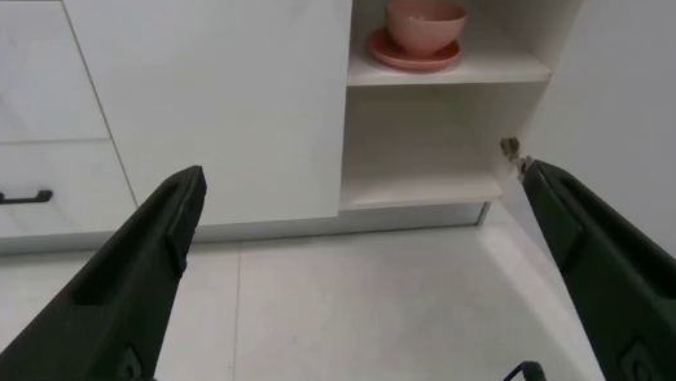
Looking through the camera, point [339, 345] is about 74.7 centimetres away.
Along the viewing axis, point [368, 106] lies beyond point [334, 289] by 21.3 centimetres.
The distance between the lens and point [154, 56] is 61.6 centimetres.
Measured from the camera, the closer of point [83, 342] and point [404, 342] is point [83, 342].
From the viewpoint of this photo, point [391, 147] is 95.3 centimetres away.
